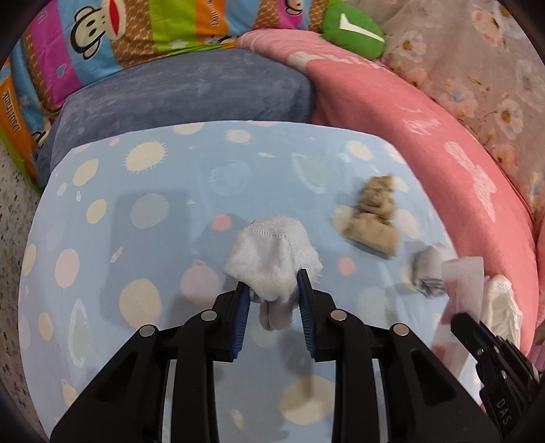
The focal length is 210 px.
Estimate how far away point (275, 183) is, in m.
0.245
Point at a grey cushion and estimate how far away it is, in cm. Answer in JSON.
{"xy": [184, 91], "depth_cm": 36.0}
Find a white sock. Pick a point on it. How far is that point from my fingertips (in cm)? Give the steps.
Where the fingertips would meet: pixel (272, 275), depth ≈ 13.1 cm
White sock: pixel (270, 262), depth ≈ 11.3 cm
Forward = object depth - fingertip depth = 11.3 - 13.1 = -1.8 cm
Right of the fingertips ≈ -0.1 cm
Down from the fingertips ≈ -1.2 cm
Straight-line distance = √(forward² + right² + down²) = √((-1.8)² + (-0.1)² + (-1.2)²) = 2.2 cm
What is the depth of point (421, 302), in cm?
19.6
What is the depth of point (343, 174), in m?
0.278
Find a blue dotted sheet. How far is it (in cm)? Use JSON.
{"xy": [153, 204], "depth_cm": 20.5}
